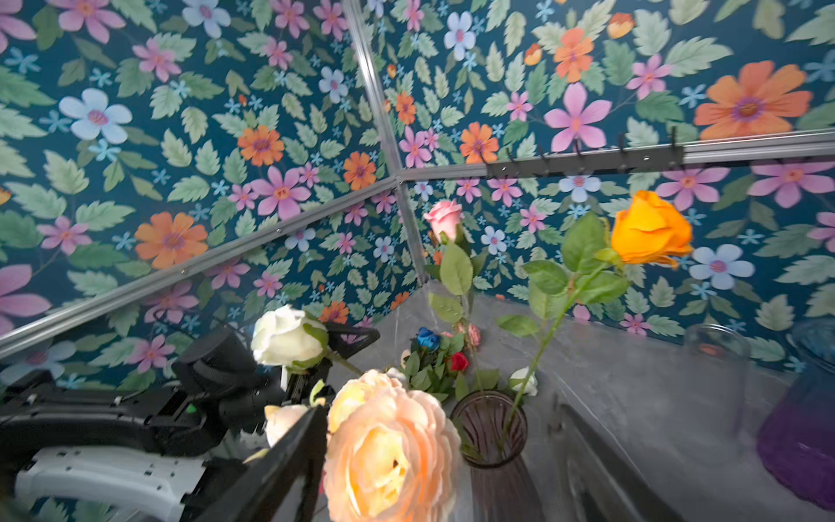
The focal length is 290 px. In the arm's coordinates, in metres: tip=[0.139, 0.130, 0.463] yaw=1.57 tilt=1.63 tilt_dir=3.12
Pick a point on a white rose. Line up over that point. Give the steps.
White rose: at (282, 343)
Going straight down, the gripper lands: below the image
Offset right in the image ≈ -0.155 m
Offset up in the image ≈ 0.148 m
Image right, in the arm's axes = (cos(yaw), sin(yaw)) = (cos(1.57), sin(1.57)) = (0.001, 1.000)
Image up, in the arm's axes = (-sin(yaw), cos(yaw)) = (-1.000, 0.001)
Move = offset right · image right + offset up · image up = -0.155 · (0.001, 1.000) + 0.148 · (-1.000, 0.001) = (-0.148, -0.155) m
Target = tip + move = (0.139, 0.130) + (-0.148, -0.155) = (-0.009, -0.025) m
Distance to move = √((-0.148)² + (-0.155)²) = 0.214 m
Lined up to begin with (within 0.02 m)? 0.214 ≥ 0.02, so no
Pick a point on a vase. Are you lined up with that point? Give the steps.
Vase: at (506, 497)
Going straight down, the gripper lands: below the image
Offset right in the image ≈ 0.010 m
Offset up in the image ≈ 0.158 m
Image right, in the arm's axes = (cos(yaw), sin(yaw)) = (cos(1.57), sin(1.57)) = (0.001, 1.000)
Image up, in the arm's axes = (-sin(yaw), cos(yaw)) = (-1.000, 0.001)
Move = offset right · image right + offset up · image up = 0.010 · (0.001, 1.000) + 0.158 · (-1.000, 0.001) = (-0.158, 0.010) m
Target = tip + move = (0.139, 0.130) + (-0.158, 0.010) = (-0.019, 0.140) m
Distance to move = √((-0.158)² + 0.010²) = 0.158 m
Lined up (within 0.02 m)? 0.158 ≥ 0.02, so no
